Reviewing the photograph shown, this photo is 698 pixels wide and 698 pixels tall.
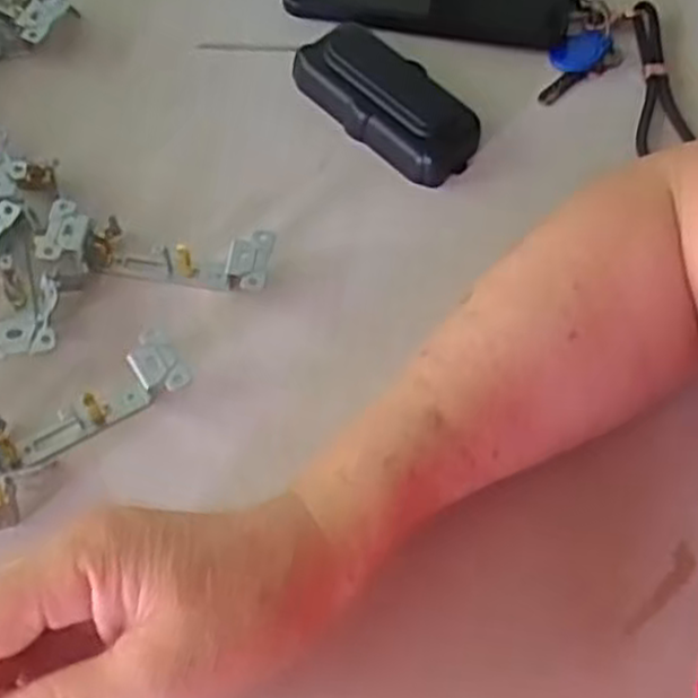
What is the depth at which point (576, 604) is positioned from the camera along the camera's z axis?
35.9 centimetres

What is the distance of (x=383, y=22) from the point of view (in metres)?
0.508

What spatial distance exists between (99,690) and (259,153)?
0.971 feet

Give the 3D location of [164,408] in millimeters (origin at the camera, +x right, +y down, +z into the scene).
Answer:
(-84, 27, 394)

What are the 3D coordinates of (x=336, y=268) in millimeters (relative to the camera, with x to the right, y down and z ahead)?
(-7, -41, 439)

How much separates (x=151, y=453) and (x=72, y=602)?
0.121 m

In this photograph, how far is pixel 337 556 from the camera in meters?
0.294

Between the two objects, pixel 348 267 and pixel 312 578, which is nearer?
pixel 312 578

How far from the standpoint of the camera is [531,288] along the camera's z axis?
35.2 cm

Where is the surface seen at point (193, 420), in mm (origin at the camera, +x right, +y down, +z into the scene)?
(-70, 32, 394)

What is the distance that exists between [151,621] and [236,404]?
0.476 ft

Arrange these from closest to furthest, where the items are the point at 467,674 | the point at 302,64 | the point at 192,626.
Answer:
the point at 192,626
the point at 467,674
the point at 302,64

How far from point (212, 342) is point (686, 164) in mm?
226

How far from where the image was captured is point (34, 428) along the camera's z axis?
0.387 meters

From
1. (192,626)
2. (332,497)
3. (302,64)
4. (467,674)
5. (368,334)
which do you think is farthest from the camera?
(302,64)

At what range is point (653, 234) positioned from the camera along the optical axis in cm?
36.1

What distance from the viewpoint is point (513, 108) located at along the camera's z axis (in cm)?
48.9

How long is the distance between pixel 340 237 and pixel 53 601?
0.243m

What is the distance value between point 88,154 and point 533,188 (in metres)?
0.238

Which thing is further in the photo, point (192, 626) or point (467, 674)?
point (467, 674)

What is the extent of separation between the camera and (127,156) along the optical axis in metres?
0.462

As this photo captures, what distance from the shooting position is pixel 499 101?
48.9 cm
